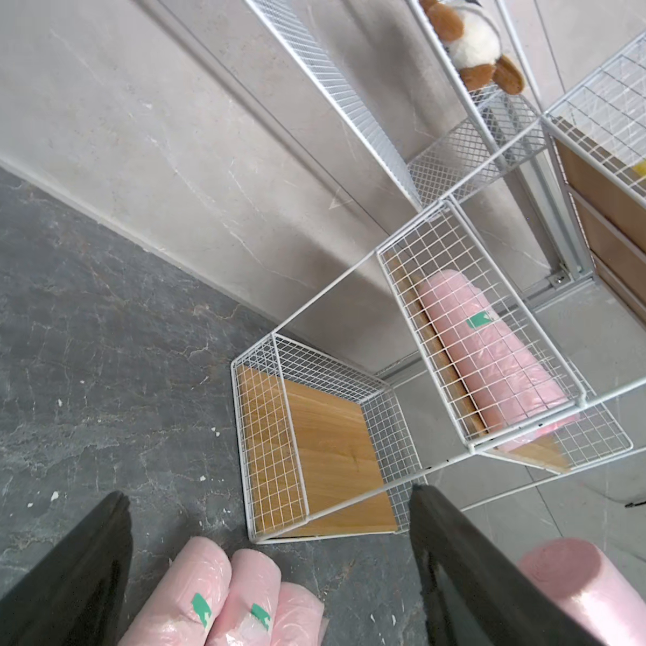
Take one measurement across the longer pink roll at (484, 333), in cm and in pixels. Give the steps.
Physical size ≈ 12.8 cm
Edges: (449, 270), (529, 416)
Size in pixels = √((529 - 449)² + (416 - 270)²) = 166 px
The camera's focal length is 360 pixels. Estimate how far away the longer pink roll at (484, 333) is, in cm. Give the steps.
Distance from the camera = focal length · physical size / size in pixels = 360 · 12.8 / 166 = 27.8 cm
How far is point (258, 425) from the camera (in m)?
0.439
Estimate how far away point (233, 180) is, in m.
0.461
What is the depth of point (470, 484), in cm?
67.5
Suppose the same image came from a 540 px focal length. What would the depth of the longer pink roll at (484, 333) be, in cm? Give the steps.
Distance from the camera = focal length · physical size / size in pixels = 540 · 12.8 / 166 = 41.6 cm
